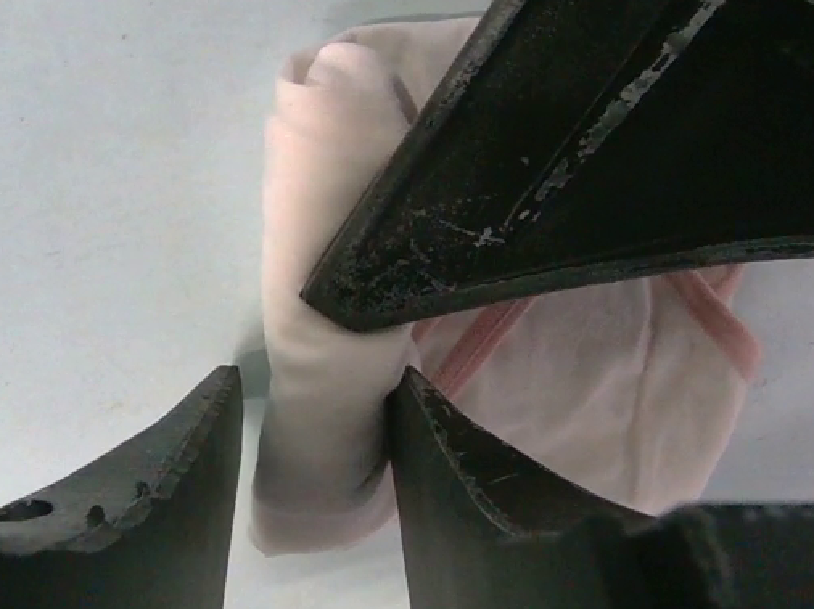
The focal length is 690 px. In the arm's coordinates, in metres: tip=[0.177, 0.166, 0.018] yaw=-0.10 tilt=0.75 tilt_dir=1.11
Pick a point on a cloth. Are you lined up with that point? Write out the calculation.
Cloth: at (602, 370)
Going straight down, the gripper lands at: (313, 379)
Error right in the image ≈ 0.077 m
Error up in the image ≈ -0.005 m
Image right, in the arm's axes = (cos(yaw), sin(yaw)) = (cos(-0.10), sin(-0.10)) = (0.995, -0.100)
Image up, in the arm's axes = (-sin(yaw), cos(yaw)) = (0.100, 0.995)
Move = error right × image right + error up × image up = 0.077 × (0.995, -0.100) + (-0.005) × (0.100, 0.995) = (0.076, -0.013) m
New position = tip + move = (0.177, 0.166) + (0.076, -0.013) = (0.253, 0.153) m
Distance to move = √(0.076² + (-0.013)²) = 0.077 m
Lined up (within 0.02 m)? 0.077 ≥ 0.02, so no
